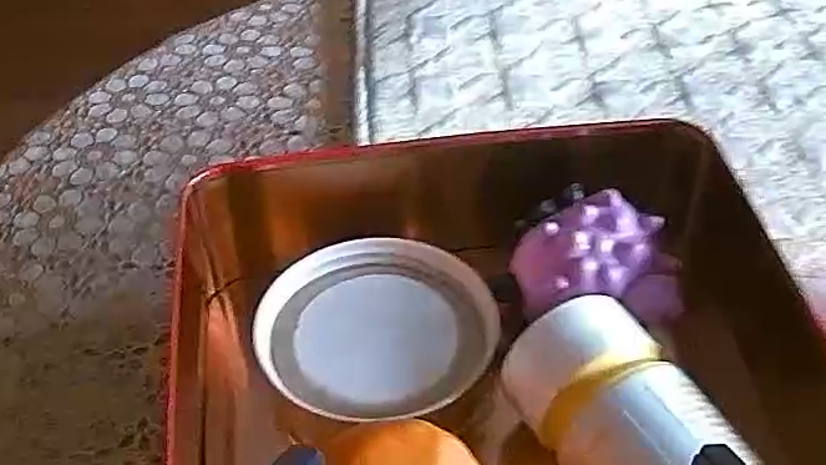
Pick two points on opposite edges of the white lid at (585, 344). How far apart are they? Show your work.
Real span ≈ 4.3 cm
Edges: (507, 393), (633, 315)
Apparent span = √((633 − 507)² + (393 − 315)²) = 148 px
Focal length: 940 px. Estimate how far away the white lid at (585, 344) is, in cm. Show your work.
Depth = focal length × real span ÷ apparent span = 940 × 4.3 ÷ 148 = 27.3 cm
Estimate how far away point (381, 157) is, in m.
0.309
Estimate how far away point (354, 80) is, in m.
0.448
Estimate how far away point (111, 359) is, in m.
0.320
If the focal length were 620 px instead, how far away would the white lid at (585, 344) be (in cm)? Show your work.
Depth = focal length × real span ÷ apparent span = 620 × 4.3 ÷ 148 = 18.0 cm
